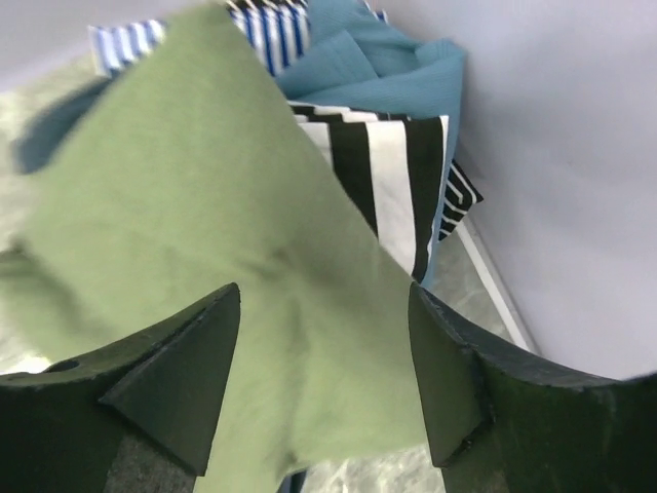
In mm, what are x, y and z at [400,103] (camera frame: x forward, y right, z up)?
(238, 38, 84)

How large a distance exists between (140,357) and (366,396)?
16.3 centimetres

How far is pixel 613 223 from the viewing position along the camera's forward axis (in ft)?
0.634

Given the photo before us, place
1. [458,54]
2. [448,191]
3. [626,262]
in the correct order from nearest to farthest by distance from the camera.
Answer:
[626,262] → [458,54] → [448,191]

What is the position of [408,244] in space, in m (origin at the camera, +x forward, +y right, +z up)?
(0.218, 0.038, 0.000)

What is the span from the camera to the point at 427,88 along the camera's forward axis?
0.787 ft

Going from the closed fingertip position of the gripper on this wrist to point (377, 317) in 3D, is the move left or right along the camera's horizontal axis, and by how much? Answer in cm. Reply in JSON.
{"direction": "right", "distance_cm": 2.6}

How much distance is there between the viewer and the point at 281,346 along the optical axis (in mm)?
213

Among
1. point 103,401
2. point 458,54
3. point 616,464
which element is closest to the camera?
point 616,464

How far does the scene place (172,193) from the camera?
189 mm

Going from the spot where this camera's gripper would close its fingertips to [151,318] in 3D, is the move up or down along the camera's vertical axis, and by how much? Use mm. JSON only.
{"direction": "down", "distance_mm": 20}

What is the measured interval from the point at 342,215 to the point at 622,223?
13.2 cm

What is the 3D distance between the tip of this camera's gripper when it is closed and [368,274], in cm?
5.3

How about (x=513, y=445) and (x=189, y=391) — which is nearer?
(x=513, y=445)

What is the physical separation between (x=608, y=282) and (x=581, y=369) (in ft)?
0.346

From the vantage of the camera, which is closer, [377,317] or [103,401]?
[103,401]

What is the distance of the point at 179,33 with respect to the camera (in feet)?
0.564

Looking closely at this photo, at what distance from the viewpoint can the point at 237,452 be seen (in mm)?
235

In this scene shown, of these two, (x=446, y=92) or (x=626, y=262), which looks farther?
(x=446, y=92)

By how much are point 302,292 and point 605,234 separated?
0.510 feet

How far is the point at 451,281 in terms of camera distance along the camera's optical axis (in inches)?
12.64

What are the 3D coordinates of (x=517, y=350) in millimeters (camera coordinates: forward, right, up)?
(87, 39, -23)

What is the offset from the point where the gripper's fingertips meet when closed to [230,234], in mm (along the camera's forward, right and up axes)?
(43, -45, 23)

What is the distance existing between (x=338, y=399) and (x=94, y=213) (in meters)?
0.159

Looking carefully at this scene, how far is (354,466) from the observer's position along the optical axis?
0.316 m

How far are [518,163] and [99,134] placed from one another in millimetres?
224

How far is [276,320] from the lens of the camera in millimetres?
208
